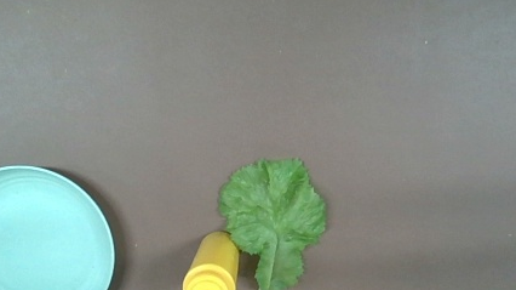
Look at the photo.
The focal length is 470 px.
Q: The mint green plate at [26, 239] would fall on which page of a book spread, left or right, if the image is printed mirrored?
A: Right
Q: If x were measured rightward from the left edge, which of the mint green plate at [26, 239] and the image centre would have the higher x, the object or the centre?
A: The centre
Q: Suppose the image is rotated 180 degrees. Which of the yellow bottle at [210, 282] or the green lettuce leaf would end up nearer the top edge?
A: The yellow bottle
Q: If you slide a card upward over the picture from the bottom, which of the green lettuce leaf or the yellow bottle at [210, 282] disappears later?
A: The green lettuce leaf
